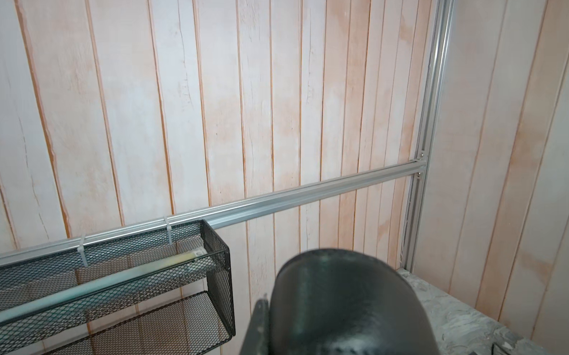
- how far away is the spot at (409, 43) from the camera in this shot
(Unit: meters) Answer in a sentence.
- The range from the camera to the spot at (409, 43) is 0.669 meters.
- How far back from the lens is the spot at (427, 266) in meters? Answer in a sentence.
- From the viewpoint of this photo, the spot at (427, 266) is 0.855 meters away.
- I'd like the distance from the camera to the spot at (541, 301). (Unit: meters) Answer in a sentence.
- The distance from the camera to the spot at (541, 301) is 0.641 meters.
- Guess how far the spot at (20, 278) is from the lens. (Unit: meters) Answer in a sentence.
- The distance from the camera to the spot at (20, 278) is 0.270 meters.
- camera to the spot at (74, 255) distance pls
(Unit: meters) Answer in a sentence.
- Looking through the camera, the spot at (74, 255) is about 0.293 meters away.
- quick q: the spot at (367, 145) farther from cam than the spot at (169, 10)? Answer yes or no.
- yes
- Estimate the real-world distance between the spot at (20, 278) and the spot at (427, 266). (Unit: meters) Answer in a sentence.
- The spot at (427, 266) lies at a distance from the spot at (20, 278) of about 1.003 meters.
